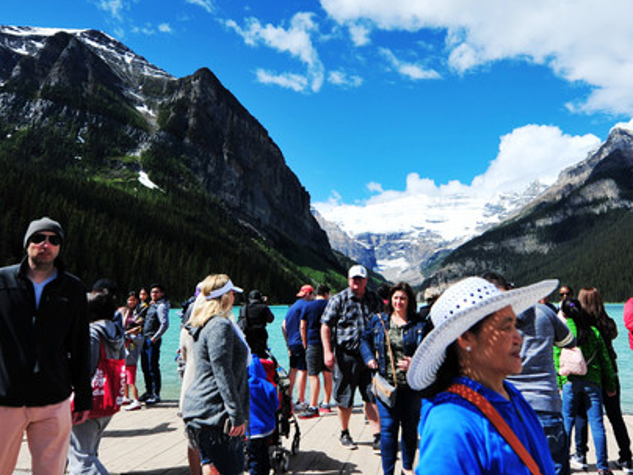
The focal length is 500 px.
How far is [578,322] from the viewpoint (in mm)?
6243

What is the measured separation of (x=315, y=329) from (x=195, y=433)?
17.8 feet

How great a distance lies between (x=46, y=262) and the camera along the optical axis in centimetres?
439

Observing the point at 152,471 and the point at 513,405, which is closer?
the point at 513,405

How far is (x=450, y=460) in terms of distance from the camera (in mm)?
1809

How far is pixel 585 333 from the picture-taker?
6.27 meters

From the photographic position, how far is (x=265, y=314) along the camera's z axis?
8147 mm

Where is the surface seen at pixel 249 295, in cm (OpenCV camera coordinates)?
(-107, 97, 865)

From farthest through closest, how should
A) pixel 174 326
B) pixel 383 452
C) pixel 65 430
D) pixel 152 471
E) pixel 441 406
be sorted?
pixel 174 326 > pixel 152 471 > pixel 383 452 > pixel 65 430 > pixel 441 406

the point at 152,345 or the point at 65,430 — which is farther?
the point at 152,345

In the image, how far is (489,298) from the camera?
2106 mm

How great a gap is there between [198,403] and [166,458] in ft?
11.9

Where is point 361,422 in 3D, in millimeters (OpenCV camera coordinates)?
(926, 3570, 9960)

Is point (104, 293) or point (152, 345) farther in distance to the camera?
point (152, 345)

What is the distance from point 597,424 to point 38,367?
6.42 meters

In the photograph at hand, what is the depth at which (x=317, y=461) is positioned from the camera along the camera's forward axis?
24.8 feet

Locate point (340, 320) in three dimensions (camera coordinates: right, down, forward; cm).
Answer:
(41, 124, 760)

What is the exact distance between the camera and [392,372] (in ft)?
20.4

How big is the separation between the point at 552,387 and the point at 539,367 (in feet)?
0.71

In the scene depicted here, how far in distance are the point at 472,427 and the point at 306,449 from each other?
6914mm

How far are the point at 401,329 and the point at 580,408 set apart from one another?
2511mm

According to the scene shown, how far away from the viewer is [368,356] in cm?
663

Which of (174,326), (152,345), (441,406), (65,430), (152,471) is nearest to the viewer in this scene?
(441,406)
